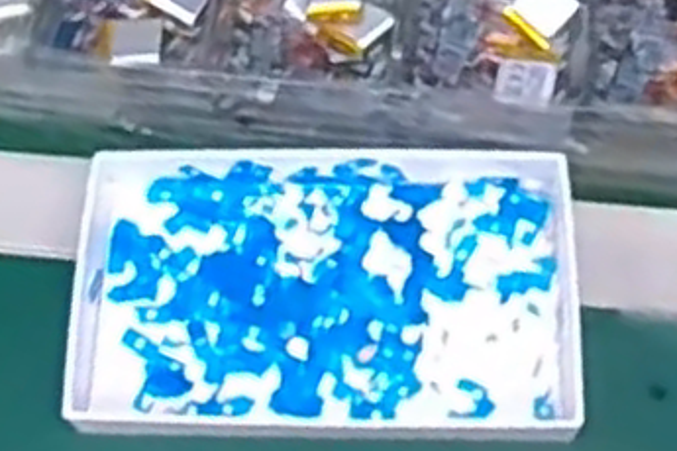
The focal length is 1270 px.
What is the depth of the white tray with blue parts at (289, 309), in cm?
46.3
